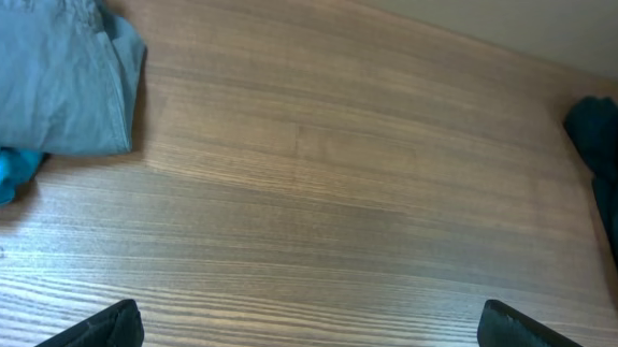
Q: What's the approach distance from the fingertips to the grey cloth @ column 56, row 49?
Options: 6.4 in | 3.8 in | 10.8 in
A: 10.8 in
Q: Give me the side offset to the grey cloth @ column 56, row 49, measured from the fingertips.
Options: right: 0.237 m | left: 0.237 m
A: left: 0.237 m
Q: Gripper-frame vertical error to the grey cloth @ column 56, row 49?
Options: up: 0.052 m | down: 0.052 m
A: up: 0.052 m
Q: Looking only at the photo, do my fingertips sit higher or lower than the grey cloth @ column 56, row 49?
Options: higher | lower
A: lower
